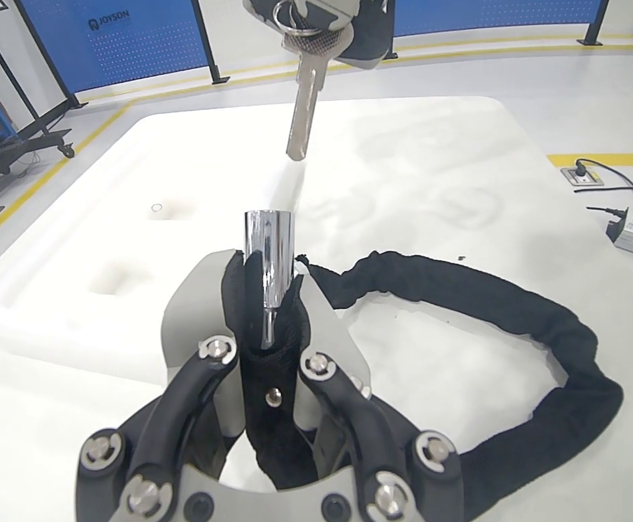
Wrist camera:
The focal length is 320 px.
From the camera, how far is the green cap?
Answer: I can't answer that: there isn't a green cap in the photo.
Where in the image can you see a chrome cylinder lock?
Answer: (268, 247)
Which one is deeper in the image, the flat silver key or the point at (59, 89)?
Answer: The point at (59, 89)
